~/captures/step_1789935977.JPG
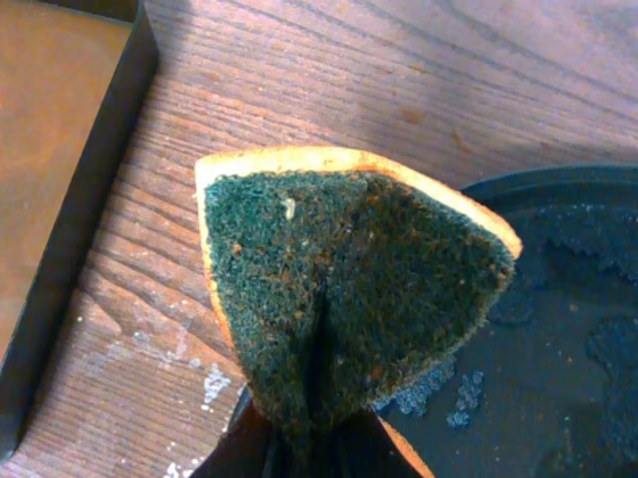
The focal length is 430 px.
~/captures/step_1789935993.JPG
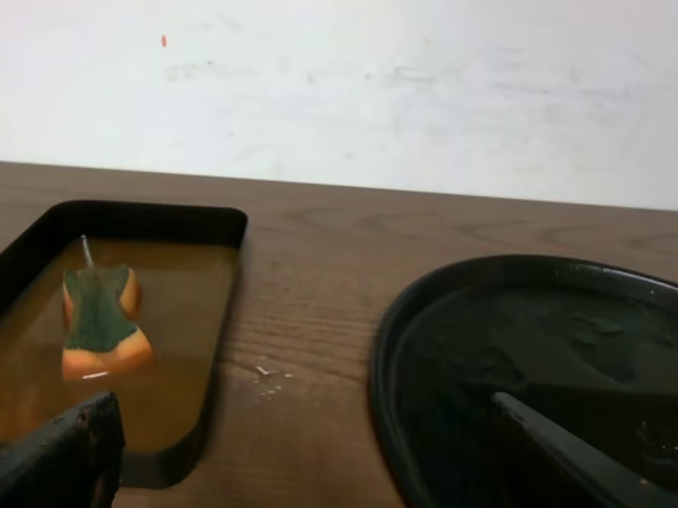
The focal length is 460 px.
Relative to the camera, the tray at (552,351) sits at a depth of 36.4 cm.
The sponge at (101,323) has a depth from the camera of 30.0 cm.
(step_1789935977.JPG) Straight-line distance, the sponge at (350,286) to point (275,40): 21.4 cm.
